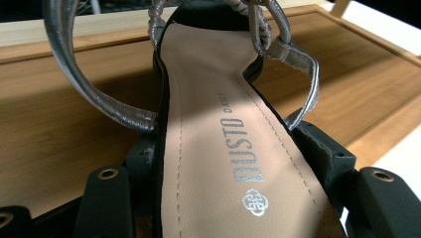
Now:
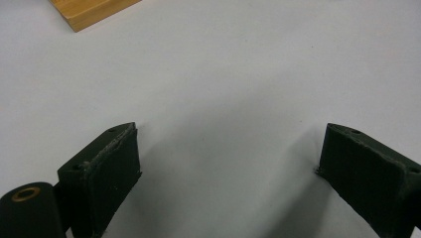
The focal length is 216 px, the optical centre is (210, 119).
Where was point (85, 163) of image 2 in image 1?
on the gripper
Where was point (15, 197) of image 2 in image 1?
on the gripper
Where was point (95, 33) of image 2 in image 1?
out of view
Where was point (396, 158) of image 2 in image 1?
on the gripper
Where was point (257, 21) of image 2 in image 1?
out of view
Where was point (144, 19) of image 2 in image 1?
out of view
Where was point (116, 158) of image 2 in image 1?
on the gripper
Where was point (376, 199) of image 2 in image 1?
on the gripper
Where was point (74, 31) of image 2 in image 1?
out of view
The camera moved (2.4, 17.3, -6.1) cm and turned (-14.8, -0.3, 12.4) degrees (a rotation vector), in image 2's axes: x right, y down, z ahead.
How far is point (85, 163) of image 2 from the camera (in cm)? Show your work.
Same point in image 1: it moves with the camera, so can't triangulate
Estimated depth ≈ 6.0 cm
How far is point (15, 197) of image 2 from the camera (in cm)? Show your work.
Same point in image 1: it moves with the camera, so can't triangulate
Estimated depth ≈ 5.3 cm
